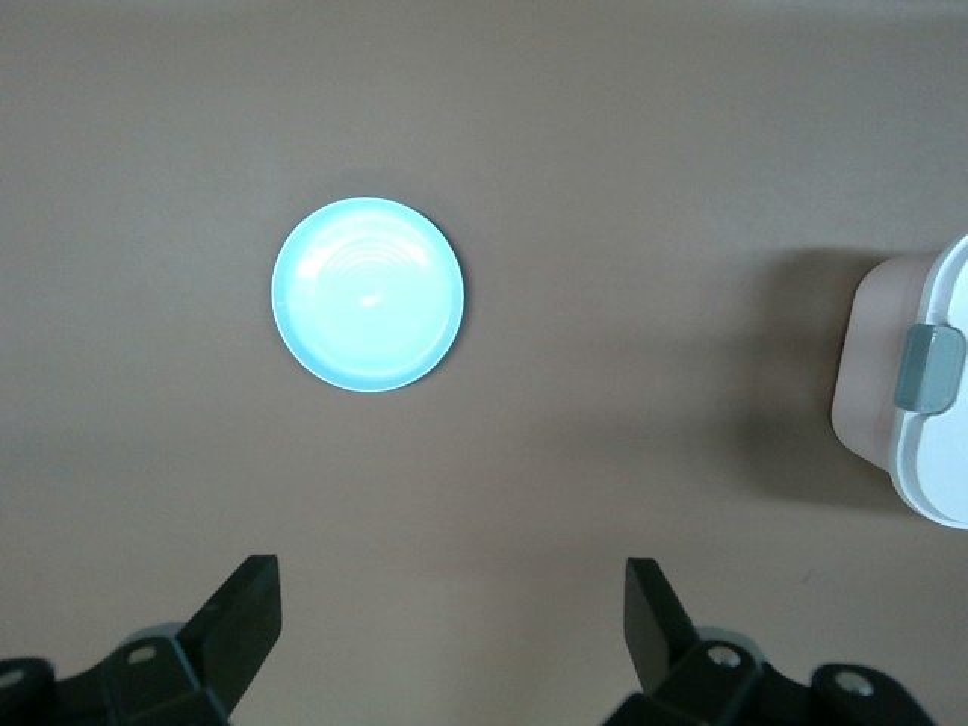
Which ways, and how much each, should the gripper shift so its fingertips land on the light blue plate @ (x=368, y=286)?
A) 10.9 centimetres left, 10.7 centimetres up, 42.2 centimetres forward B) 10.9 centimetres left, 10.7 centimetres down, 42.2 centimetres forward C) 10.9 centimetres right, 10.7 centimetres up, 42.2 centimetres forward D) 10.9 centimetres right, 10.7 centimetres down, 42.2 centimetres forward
A

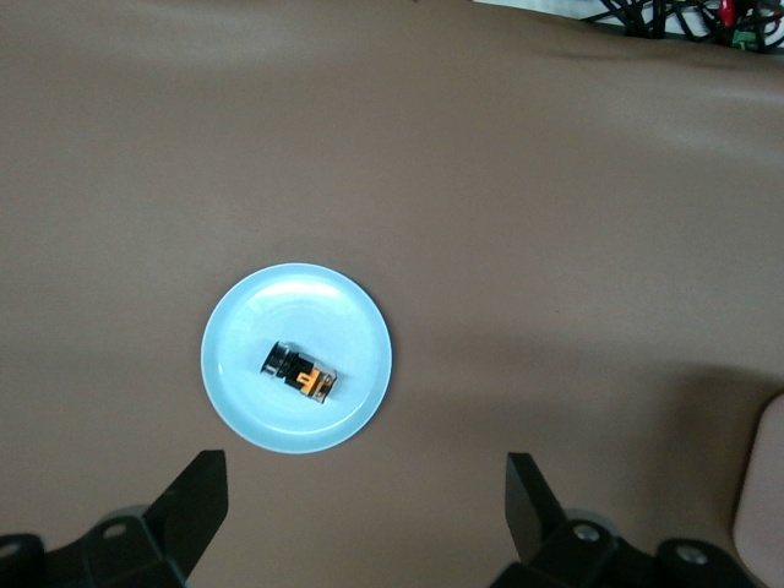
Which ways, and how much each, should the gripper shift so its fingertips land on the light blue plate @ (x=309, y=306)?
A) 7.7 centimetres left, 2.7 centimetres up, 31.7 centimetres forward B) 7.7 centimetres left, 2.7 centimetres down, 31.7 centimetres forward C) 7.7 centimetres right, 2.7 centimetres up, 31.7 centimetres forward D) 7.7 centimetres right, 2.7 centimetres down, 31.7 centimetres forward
A

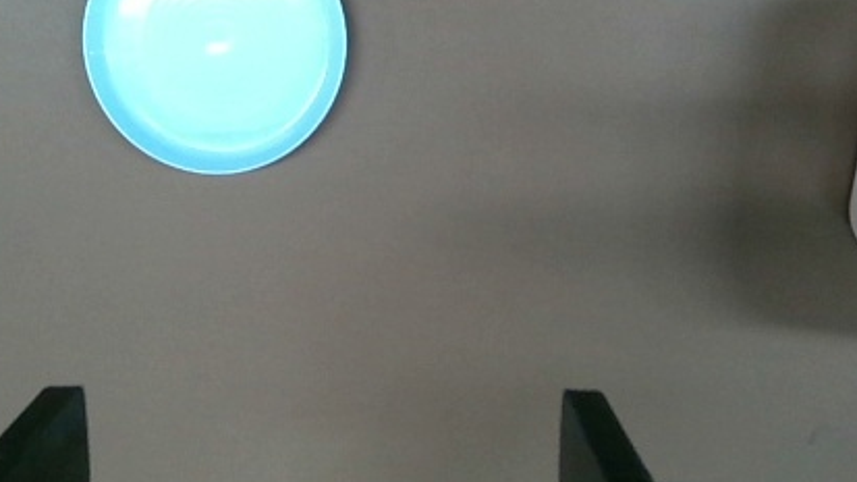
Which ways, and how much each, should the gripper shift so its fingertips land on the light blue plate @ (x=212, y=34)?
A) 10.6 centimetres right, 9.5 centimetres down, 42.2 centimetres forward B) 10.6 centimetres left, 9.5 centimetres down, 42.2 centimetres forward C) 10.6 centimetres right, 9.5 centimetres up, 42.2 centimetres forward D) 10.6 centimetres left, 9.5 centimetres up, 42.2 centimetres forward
D

